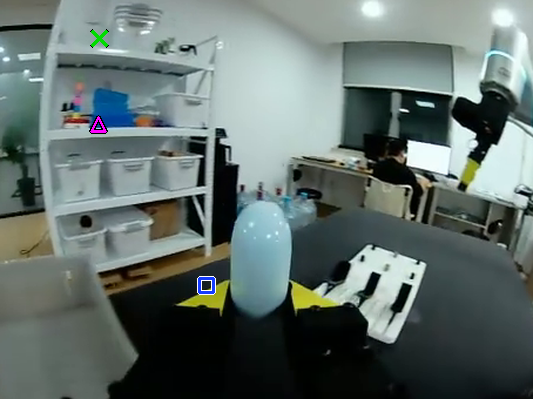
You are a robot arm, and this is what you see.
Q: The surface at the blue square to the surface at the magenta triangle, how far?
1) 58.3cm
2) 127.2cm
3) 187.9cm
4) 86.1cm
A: 2
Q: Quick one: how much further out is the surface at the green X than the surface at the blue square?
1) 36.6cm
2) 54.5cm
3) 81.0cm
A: 3
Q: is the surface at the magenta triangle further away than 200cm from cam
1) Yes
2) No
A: 2
